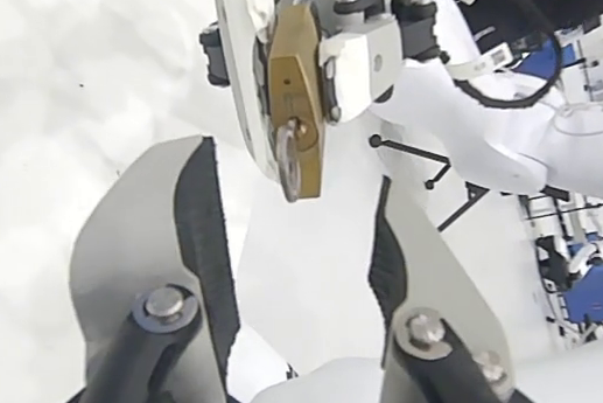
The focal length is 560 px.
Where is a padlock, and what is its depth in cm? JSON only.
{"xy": [293, 84], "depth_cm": 13.9}
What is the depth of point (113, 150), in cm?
37.2
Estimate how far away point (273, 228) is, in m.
1.732
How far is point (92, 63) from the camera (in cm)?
37.2
